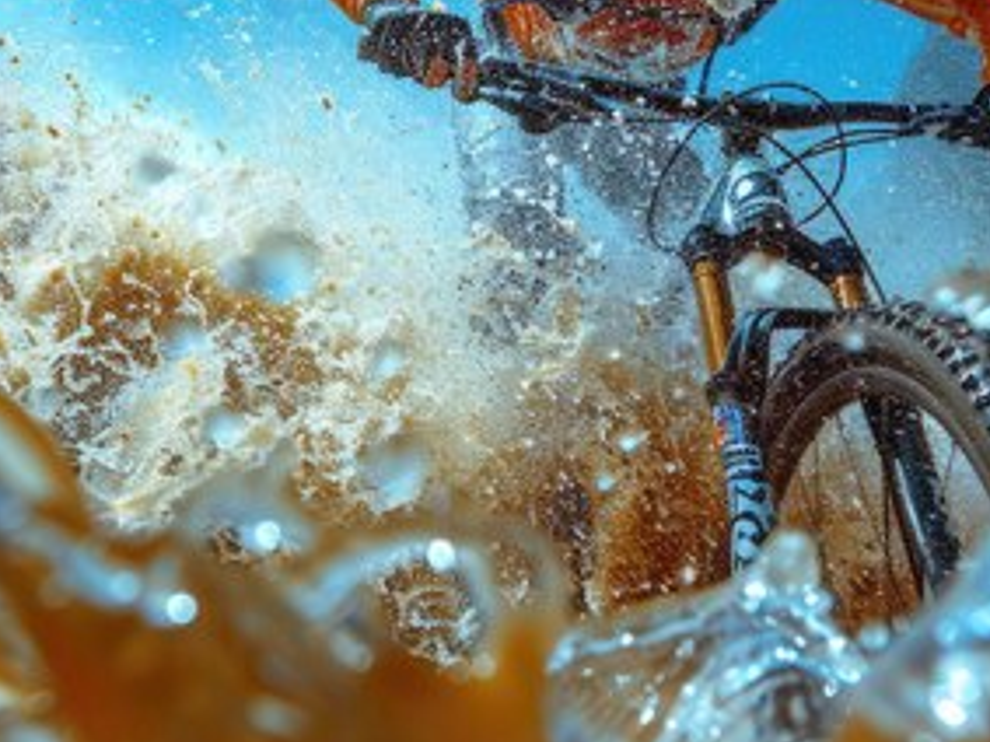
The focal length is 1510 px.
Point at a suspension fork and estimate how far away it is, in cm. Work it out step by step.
Location: (732, 411)
Endpoints: (704, 239), (753, 561)
Span in the image = sqrt((753 - 704)**2 + (561 - 239)**2) = 326 px
Physical span ~ 29.6 cm
Distance from the camera = focal length * physical span / span in the image = 1510 * 29.6 / 326 = 137.1 cm
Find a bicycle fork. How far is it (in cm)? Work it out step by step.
Location: (746, 344)
Endpoints: (736, 572), (753, 141)
Span in the image = sqrt((753 - 736)**2 + (572 - 141)**2) = 431 px
Physical span ~ 40.5 cm
Distance from the camera = focal length * physical span / span in the image = 1510 * 40.5 / 431 = 141.9 cm
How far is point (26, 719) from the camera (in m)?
0.582
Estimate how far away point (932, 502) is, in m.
1.178
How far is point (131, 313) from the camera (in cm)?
226.6
